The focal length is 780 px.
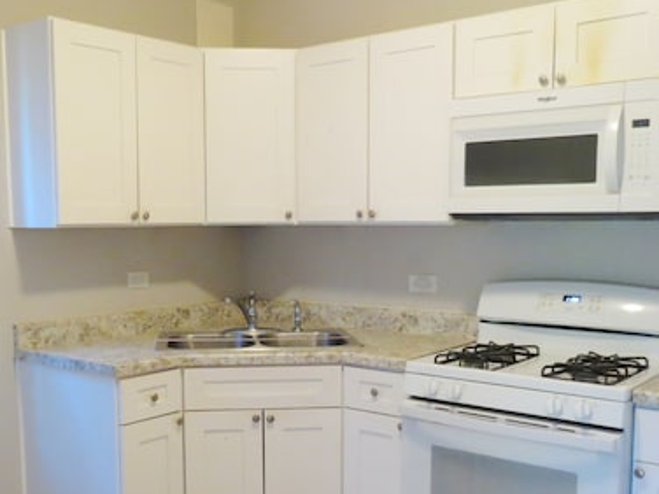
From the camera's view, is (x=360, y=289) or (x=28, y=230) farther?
(x=360, y=289)

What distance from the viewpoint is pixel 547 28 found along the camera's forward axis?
9.53ft

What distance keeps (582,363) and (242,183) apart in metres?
1.68

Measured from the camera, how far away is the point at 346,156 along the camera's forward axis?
11.3 ft

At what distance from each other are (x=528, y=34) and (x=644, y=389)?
52.3 inches

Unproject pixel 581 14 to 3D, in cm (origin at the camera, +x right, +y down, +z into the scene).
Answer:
(86, -79, 285)

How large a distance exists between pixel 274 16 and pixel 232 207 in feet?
3.82

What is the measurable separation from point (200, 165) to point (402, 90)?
3.15 ft

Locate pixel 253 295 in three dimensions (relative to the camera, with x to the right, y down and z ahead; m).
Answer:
(-0.38, 0.24, 3.80)

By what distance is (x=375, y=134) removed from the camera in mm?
3355

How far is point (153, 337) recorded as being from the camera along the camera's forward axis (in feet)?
11.7

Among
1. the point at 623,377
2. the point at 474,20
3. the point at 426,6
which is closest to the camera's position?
the point at 623,377

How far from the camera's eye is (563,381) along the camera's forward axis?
8.30ft

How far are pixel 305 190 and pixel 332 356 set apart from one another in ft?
2.80

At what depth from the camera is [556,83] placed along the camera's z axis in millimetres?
2901

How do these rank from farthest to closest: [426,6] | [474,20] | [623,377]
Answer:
1. [426,6]
2. [474,20]
3. [623,377]

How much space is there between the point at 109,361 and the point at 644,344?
6.48 ft

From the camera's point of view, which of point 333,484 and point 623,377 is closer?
point 623,377

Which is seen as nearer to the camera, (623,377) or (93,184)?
(623,377)

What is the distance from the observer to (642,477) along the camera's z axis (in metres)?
2.43

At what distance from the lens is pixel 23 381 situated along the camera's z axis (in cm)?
316

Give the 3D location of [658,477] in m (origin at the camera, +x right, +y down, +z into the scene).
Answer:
(1.00, 0.71, 2.41)

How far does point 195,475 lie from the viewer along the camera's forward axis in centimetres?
304
